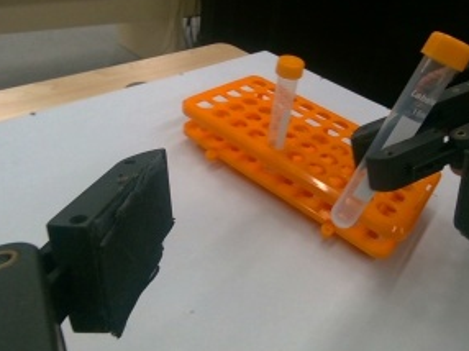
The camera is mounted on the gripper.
**Question:** After a 180-degree roll of the camera about its lens axis, is the orange cap at 445,50 pictured to the left or right of the orange-capped tube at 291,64?
A: left
B: right
**Answer:** A

**Question:** If the picture were reflected across its vertical centre line, is the orange cap at 445,50 then to the right or left of the orange-capped tube?
A: right
B: left
**Answer:** B

**Question:** If I tell someone to run a cable straight from the camera to one object, which needs more cable, the orange cap at 445,50 or the orange-capped tube?
A: the orange cap
B: the orange-capped tube
**Answer:** B

